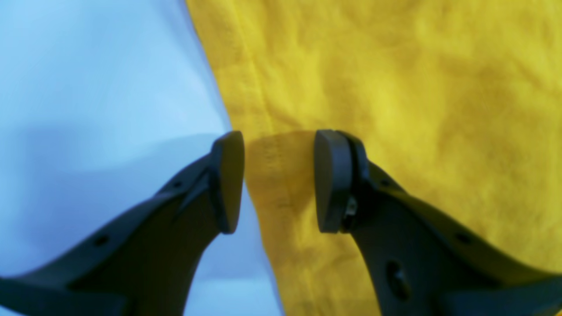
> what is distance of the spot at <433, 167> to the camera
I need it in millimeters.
130mm.
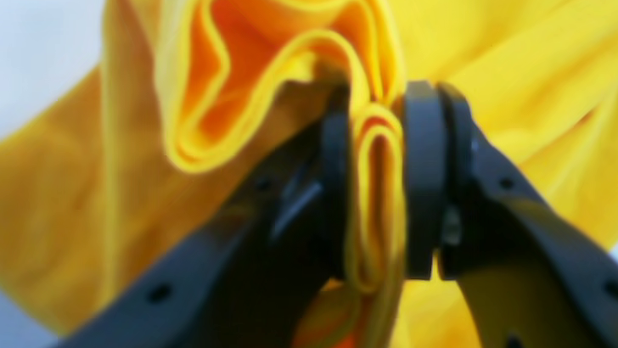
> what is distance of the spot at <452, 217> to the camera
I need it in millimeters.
93mm.
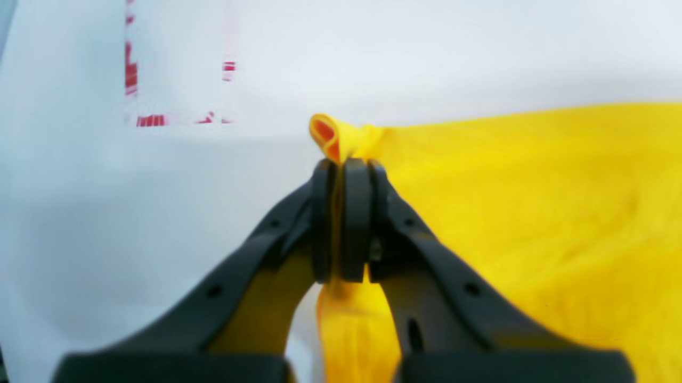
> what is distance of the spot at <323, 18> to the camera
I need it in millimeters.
215mm.
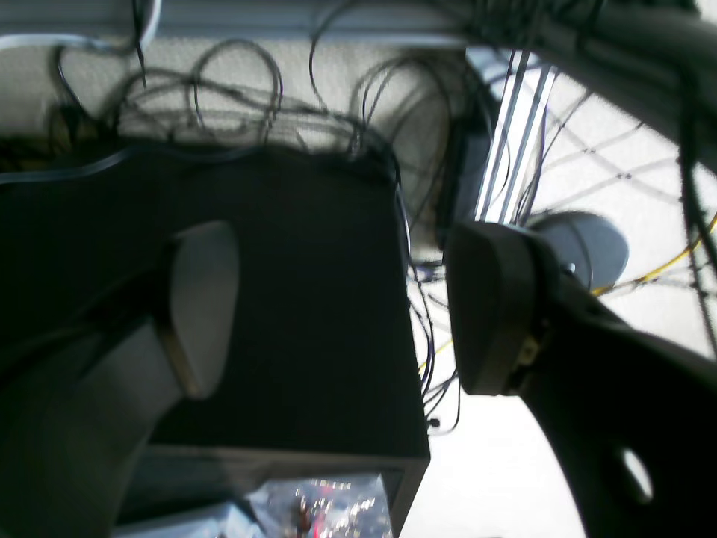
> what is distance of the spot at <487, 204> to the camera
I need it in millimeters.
645mm.
